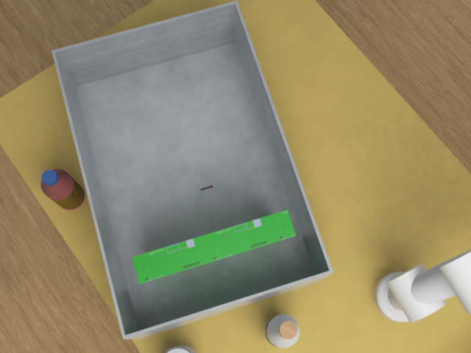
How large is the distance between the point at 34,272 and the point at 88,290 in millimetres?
210

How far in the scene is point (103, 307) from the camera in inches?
80.94

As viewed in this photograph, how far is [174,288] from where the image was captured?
121.5 cm

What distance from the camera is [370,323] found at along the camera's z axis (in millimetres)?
1200

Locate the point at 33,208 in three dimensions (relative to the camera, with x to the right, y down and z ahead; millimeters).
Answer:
(-758, 120, 2154)

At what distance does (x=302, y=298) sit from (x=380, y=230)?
227mm

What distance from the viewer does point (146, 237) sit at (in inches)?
49.03

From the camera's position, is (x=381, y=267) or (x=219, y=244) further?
(x=381, y=267)

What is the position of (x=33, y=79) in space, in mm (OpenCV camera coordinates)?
(-475, -228, 1350)

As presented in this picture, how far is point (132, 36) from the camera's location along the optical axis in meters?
1.214

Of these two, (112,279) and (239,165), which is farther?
(239,165)

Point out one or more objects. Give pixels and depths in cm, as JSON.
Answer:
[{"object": "bottle", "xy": [282, 331], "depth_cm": 97.2}]

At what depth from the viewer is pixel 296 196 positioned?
1167 millimetres

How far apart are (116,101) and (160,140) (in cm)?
14.2

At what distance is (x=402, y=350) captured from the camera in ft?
3.889

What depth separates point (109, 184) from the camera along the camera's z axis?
1277 mm

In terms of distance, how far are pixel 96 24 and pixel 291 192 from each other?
149.6cm

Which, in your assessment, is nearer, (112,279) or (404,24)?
(112,279)
